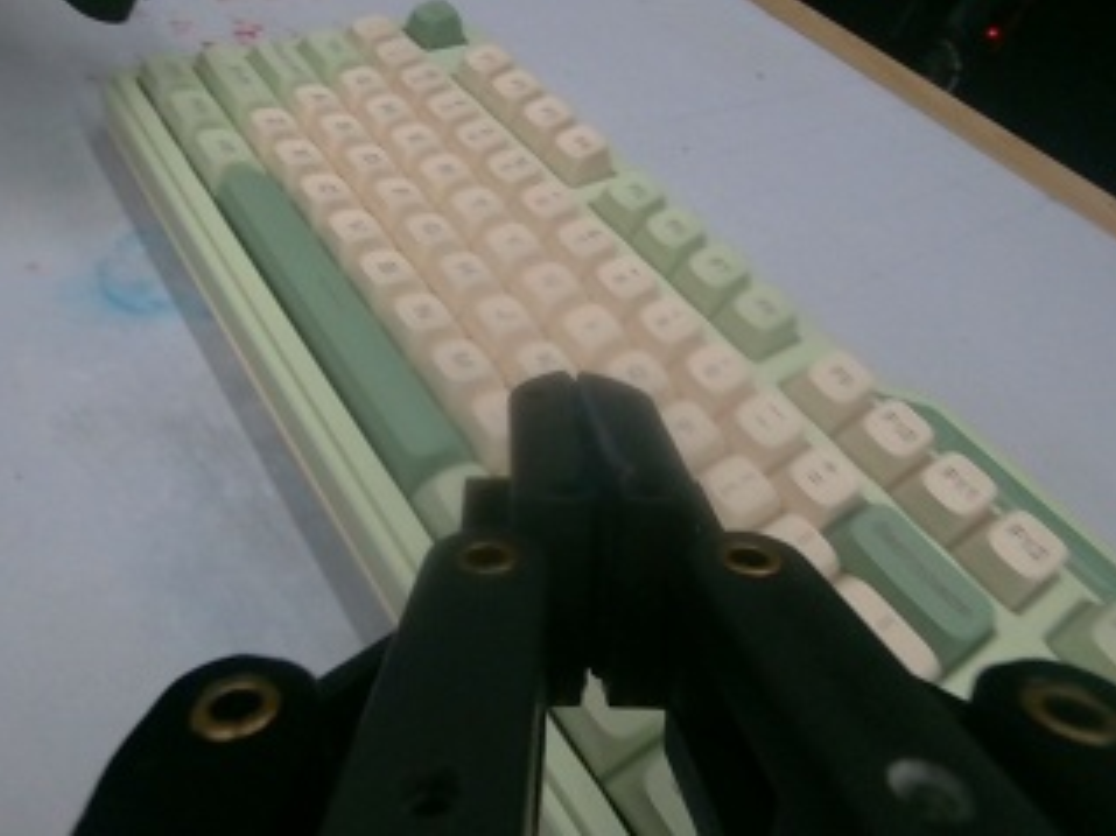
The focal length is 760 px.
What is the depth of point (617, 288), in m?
0.210
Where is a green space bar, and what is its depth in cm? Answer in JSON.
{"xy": [407, 428], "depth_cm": 17.3}
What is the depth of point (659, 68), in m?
0.387
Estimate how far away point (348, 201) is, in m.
0.221
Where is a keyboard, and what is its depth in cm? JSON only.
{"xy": [435, 250], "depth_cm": 21.4}
